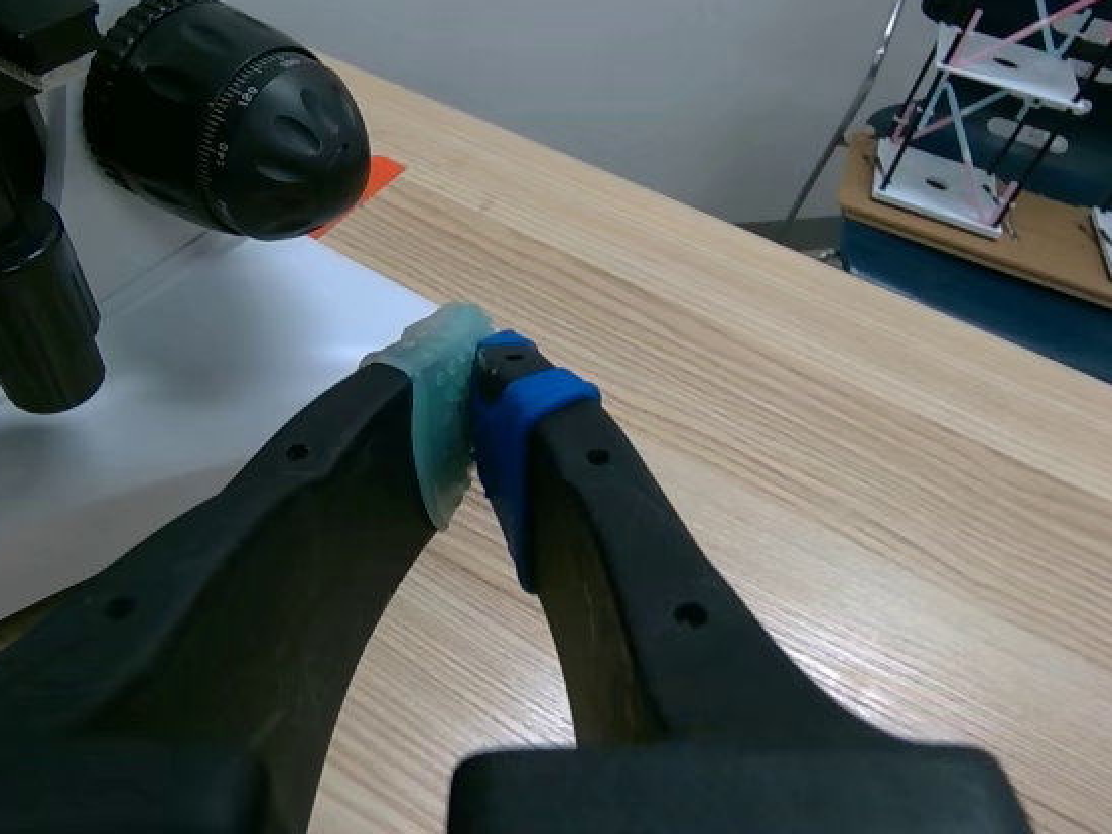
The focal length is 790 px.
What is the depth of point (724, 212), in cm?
140.9
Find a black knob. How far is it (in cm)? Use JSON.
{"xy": [220, 119], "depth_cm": 18.0}
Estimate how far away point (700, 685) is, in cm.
6.0
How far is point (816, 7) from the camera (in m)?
1.146
